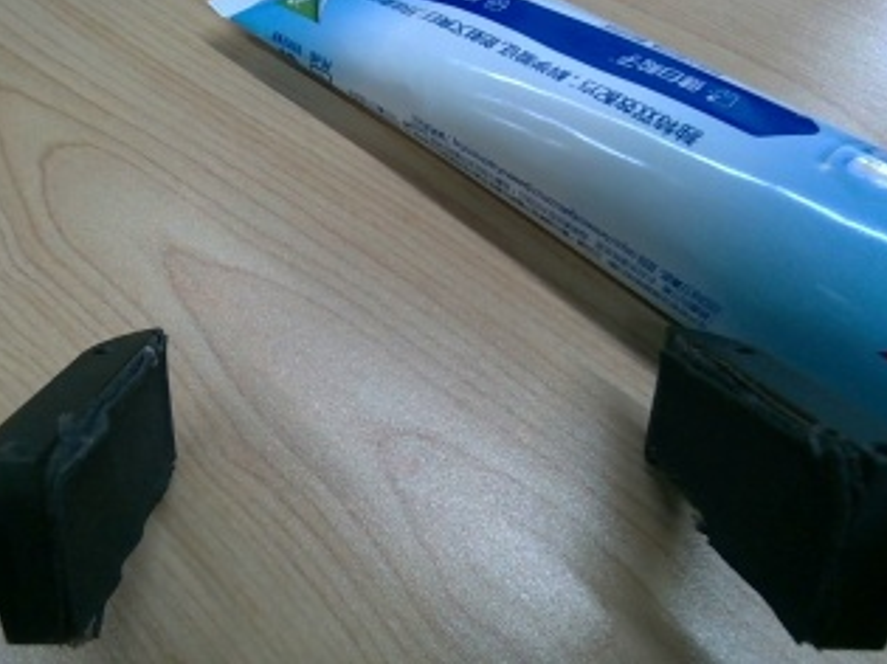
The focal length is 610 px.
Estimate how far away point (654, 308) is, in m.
0.115
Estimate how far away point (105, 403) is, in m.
0.070
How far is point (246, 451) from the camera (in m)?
0.104
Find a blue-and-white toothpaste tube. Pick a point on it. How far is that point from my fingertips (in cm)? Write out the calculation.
Where the fingertips would meet: at (404, 361), depth ~ 11.2 cm
Blue-and-white toothpaste tube: at (772, 229), depth ~ 8.9 cm
Forward = object depth - fingertip depth = 8.9 - 11.2 = -2.3 cm
Right of the fingertips ~ 5.2 cm
Down from the fingertips ~ -2.1 cm
Straight-line distance = sqrt(forward**2 + right**2 + down**2) = sqrt((-2.3)**2 + 5.2**2 + (-2.1)**2) = 6.1 cm
